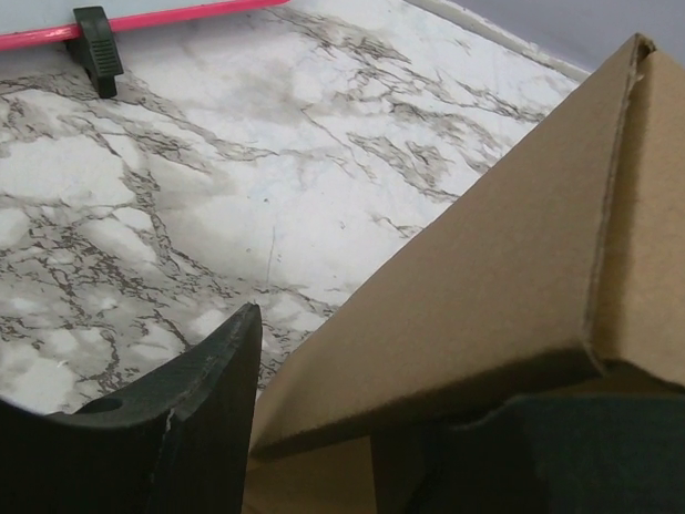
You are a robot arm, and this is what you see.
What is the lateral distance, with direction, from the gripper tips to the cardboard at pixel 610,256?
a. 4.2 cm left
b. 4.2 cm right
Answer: b
